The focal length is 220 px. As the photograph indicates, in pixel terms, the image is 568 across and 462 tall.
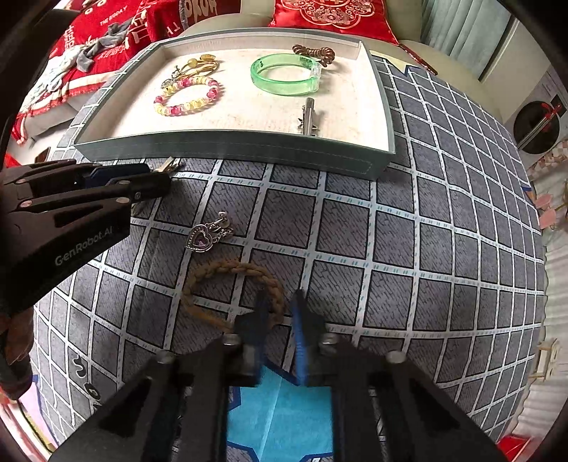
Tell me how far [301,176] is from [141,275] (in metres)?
0.135

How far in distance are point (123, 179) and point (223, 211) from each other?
71 millimetres

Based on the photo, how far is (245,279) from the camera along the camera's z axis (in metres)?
0.132

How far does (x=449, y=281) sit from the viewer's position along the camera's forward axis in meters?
0.128

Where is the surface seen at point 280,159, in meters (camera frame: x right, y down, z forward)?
(0.002, -0.059, 0.146)

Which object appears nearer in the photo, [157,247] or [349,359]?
[349,359]

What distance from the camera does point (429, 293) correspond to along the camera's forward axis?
0.416 feet

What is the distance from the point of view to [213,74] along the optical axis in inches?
7.26

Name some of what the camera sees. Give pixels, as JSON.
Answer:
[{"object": "braided brown cord bracelet", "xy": [227, 270]}]

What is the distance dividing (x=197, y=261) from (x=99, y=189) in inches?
3.02

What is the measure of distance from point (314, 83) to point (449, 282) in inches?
8.24

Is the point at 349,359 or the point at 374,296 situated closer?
the point at 349,359

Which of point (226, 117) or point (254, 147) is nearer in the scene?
point (254, 147)

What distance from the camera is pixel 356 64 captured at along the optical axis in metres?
0.195

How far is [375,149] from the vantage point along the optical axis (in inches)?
4.55

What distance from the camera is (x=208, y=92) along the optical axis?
166 mm

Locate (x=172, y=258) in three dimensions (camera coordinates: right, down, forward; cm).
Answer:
(-7.2, 1.0, 13.6)

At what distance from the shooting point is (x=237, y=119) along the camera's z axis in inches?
6.40
